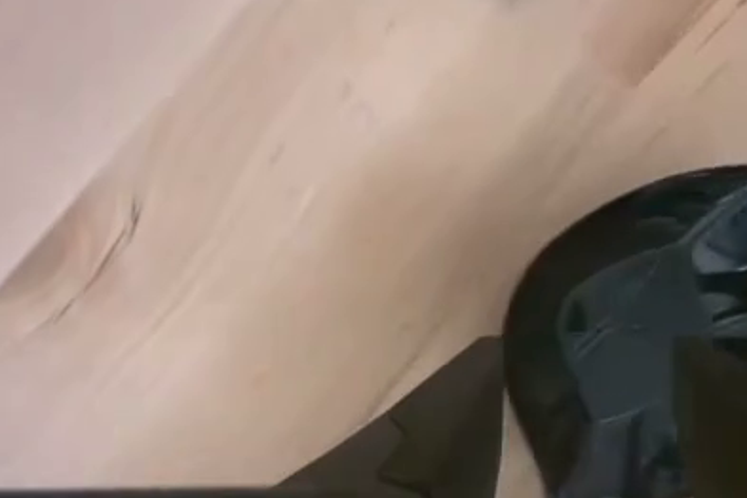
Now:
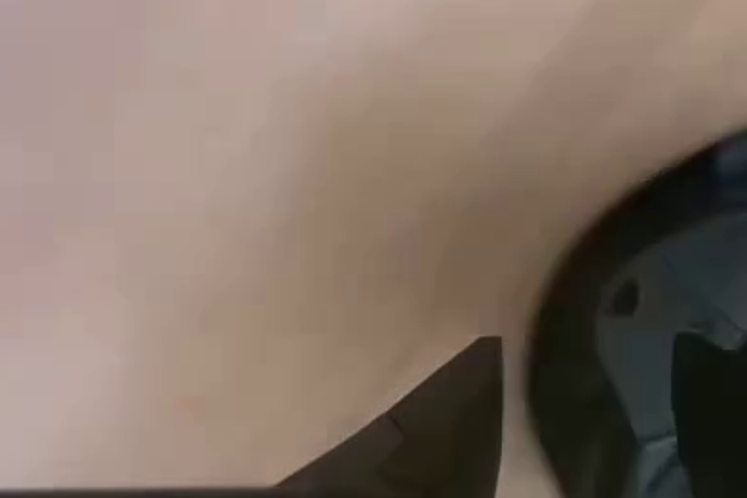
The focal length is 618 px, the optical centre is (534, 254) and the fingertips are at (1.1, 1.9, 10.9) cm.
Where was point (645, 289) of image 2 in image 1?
[590, 305]
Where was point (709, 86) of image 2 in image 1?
[634, 156]
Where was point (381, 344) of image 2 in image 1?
[399, 340]
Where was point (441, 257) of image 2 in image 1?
[443, 276]
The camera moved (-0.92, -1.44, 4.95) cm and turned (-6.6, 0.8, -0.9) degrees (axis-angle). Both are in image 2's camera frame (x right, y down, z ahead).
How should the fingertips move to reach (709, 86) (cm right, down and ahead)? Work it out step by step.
In image 1: (634, 156)
Lens distortion: small
Corrected for the turn = (634, 156) rotated by (6.6, -0.8, 0.9) degrees = (630, 83)
Shift in x = 630 − 709 = -79 px
Pixels from centre = 630 − 534 = 96 px
Depth = (focal length × move right − pixels from centre × move ahead) ÷ shift = (618 × (-0.92) − 96 × 4.95) ÷ (-79) = (-568.56 − 475.2) ÷ (-79) = -1043.76 ÷ (-79) = 13.2 cm
Right of the camera = (x − centre x) × depth ÷ focal length = (709 − 534) × 13.2 ÷ 618 = 3.7 cm
Down from the camera = (y − centre y) × depth ÷ focal length = (86 − 254) × 13.2 ÷ 618 = -3.6 cm
Offset = (right, down, depth) − fingertips = (3.7, -3.6, 13.2) − (1.1, 1.9, 10.9) = (2.6, -5.5, 2.3) cm
Is that point where the fingertips would close? no
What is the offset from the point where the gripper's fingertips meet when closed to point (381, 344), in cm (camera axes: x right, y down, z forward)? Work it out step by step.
In image 1: (399, 340)
Lens distortion: small
Corrected for the turn = (399, 340) rotated by (6.6, -0.8, 0.9) degrees = (390, 266)
Shift in y = 266 − 344 = -78 px
Pixels from centre = 266 − 254 = 12 px
Depth = (focal length × move down − pixels from centre × move ahead) ÷ shift = (618 × (-1.44) − 12 × 4.95) ÷ (-78) = (-889.92 − 59.4) ÷ (-78) = -949.32 ÷ (-78) = 12.2 cm
Right of the camera = (x − centre x) × depth ÷ focal length = (381 − 534) × 12.2 ÷ 618 = -3.0 cm
Down from the camera = (y − centre y) × depth ÷ focal length = (344 − 254) × 12.2 ÷ 618 = 1.8 cm
Offset = (right, down, depth) − fingertips = (-3.0, 1.8, 12.2) − (1.1, 1.9, 10.9) = (-4.1, -0.1, 1.3) cm
Is that point where the fingertips would close? maybe
